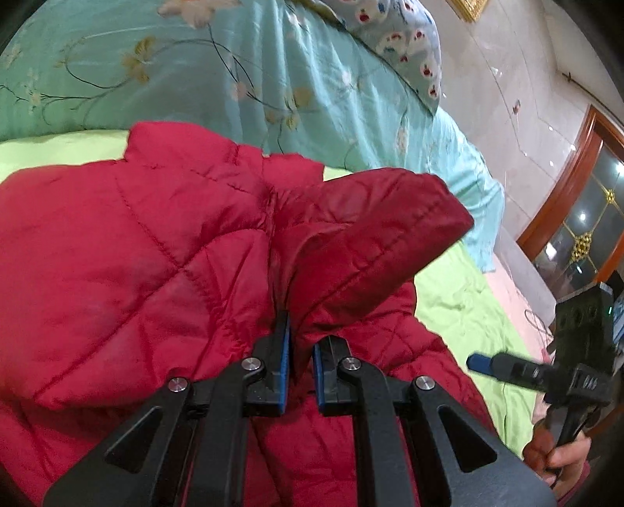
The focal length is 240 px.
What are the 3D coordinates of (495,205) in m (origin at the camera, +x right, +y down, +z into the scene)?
(0.844, -0.215, 0.771)

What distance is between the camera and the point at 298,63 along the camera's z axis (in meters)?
0.288

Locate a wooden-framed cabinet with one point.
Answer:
(577, 218)

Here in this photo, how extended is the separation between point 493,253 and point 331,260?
4.958 ft

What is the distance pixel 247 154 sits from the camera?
284mm

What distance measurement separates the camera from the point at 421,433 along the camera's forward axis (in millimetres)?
49

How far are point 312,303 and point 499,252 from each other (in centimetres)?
156.1

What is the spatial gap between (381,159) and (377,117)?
0.353 ft

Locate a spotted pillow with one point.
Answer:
(401, 43)

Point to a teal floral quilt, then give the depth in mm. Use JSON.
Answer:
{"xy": [195, 70], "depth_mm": 231}

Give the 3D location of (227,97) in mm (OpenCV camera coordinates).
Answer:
(-110, -233, 288)

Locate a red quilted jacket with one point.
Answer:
(136, 249)

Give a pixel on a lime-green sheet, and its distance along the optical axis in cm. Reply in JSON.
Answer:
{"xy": [468, 308], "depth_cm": 41.1}

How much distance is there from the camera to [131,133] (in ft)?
0.660

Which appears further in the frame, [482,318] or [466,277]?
[466,277]

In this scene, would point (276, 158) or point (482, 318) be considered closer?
point (276, 158)

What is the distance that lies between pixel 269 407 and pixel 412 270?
7.3 centimetres

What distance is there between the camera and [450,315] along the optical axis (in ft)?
1.195

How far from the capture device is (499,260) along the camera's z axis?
1.069 metres

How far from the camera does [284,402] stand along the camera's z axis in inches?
2.68

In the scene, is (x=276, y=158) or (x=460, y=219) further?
(x=276, y=158)

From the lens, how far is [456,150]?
64.2 centimetres
